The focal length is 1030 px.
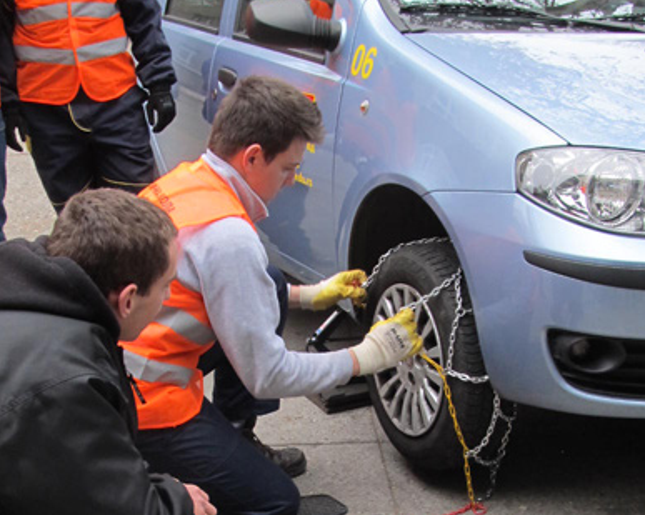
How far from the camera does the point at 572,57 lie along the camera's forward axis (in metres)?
2.84

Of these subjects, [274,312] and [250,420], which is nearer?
[274,312]

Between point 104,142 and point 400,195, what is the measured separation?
56.5 inches

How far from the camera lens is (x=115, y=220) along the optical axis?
74.0 inches

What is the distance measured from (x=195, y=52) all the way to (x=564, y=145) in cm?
226

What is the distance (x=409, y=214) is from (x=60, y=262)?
5.07 feet

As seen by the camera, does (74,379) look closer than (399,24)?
Yes

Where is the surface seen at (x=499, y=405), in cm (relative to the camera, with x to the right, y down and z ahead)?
(46, 38, 271)

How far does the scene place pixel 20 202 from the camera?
21.5 feet

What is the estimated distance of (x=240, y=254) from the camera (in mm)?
2468

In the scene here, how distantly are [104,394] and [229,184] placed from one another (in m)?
1.04

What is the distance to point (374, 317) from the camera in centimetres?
309

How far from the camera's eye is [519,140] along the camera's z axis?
2.48m

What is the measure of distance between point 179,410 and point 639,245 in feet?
3.91

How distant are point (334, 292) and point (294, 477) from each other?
56cm

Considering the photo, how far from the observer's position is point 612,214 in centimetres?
240

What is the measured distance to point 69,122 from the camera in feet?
12.8

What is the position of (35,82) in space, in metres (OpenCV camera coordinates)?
(-1.08, -0.66, 3.83)

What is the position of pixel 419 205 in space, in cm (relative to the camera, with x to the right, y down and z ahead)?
(29, -15, 305)

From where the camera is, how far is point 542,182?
2446 millimetres

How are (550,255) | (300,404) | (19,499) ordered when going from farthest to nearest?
(300,404)
(550,255)
(19,499)

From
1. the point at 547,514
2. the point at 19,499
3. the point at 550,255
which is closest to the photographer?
the point at 19,499

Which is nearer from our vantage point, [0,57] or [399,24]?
[399,24]
